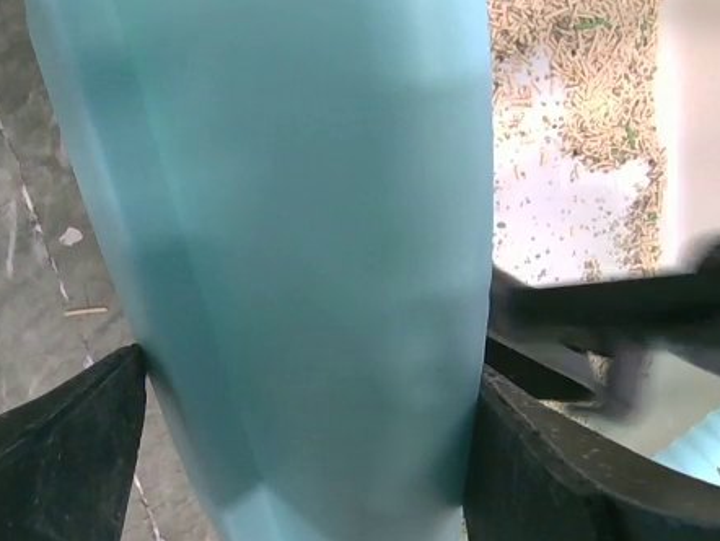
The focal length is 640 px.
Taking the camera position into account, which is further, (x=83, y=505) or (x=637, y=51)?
(x=637, y=51)

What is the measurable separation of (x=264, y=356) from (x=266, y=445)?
22 millimetres

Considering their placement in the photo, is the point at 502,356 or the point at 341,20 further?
the point at 502,356

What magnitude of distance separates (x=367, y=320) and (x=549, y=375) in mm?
78

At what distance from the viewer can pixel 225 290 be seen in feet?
0.382

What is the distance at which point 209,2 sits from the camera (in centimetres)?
9.4

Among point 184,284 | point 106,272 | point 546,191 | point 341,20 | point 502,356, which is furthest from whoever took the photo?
point 546,191

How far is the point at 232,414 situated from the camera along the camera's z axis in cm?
12.9

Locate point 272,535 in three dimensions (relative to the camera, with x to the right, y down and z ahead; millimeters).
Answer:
(-20, 60, 143)

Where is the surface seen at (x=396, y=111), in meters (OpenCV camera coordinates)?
(0.005, -0.024, 0.097)

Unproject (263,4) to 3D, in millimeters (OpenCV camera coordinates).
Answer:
(-14, -39, 92)

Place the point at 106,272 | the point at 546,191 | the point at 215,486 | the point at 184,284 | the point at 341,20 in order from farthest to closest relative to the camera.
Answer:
the point at 546,191 > the point at 106,272 > the point at 215,486 > the point at 184,284 > the point at 341,20

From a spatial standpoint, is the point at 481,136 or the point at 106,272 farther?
the point at 106,272

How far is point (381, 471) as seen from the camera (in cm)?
12.8

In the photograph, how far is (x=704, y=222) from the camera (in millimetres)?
361

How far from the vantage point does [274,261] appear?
0.111 metres

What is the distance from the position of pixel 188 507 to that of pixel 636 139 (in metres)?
0.285

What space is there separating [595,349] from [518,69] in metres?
0.175

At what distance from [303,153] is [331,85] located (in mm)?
12

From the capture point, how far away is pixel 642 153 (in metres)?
0.348

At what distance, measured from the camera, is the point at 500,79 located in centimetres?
28.3

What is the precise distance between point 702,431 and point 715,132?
157 millimetres

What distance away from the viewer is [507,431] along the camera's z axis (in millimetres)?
103
